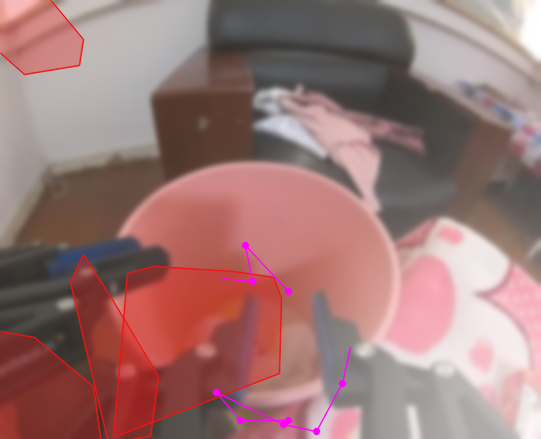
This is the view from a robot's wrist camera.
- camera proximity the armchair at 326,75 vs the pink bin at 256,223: the pink bin
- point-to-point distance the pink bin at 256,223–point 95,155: 133.7 centimeters
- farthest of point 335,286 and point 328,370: point 335,286
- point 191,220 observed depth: 27.3 centimeters
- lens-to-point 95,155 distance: 119.7 centimeters
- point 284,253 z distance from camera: 33.5 centimeters
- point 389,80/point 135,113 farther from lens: point 135,113
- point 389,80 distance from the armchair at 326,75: 25.3 centimeters
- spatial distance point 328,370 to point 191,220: 23.0 centimeters
